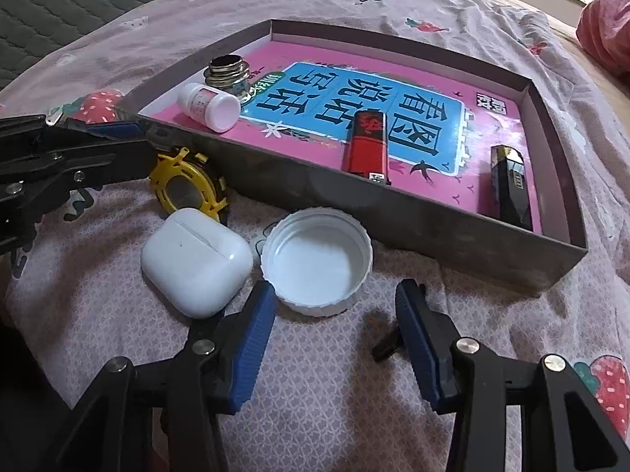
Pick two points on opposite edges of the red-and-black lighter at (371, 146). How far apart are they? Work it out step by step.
Real size: about 2.3 cm
Endpoints: (347, 146), (387, 146)
Size in the image = 387 - 347 = 40 px
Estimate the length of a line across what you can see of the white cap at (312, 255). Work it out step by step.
Real size: about 5.1 cm
Endpoints: (279, 221), (357, 300)
Size in the image = sqrt((357 - 279)^2 + (300 - 221)^2) = 111 px
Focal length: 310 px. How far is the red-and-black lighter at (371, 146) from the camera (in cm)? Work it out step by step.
Distance = focal length * real size / size in the image = 310 * 2.3 / 40 = 17.8 cm
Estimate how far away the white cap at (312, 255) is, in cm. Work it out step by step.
Distance = focal length * real size / size in the image = 310 * 5.1 / 111 = 14.2 cm
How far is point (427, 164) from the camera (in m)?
0.186
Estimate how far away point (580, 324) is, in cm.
11.9
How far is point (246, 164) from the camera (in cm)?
14.6
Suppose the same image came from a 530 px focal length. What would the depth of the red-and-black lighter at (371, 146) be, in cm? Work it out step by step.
Distance = focal length * real size / size in the image = 530 * 2.3 / 40 = 30.5 cm
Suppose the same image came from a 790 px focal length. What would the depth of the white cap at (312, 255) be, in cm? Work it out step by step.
Distance = focal length * real size / size in the image = 790 * 5.1 / 111 = 36.3 cm
